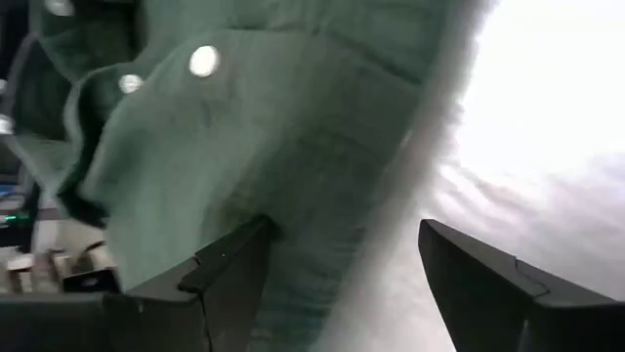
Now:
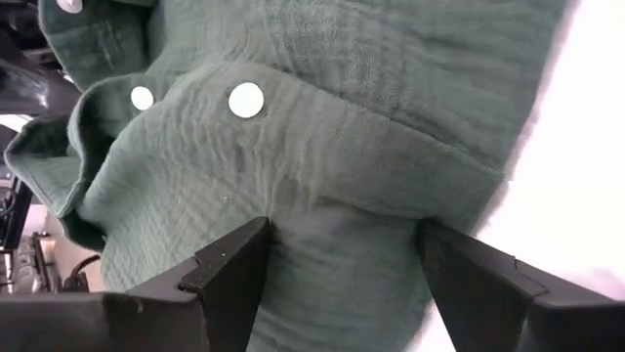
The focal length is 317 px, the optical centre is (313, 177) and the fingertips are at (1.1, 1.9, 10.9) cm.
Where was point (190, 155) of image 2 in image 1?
[171, 122]
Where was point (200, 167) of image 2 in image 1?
[180, 132]
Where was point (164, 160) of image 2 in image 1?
[152, 132]
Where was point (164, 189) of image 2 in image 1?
[156, 160]
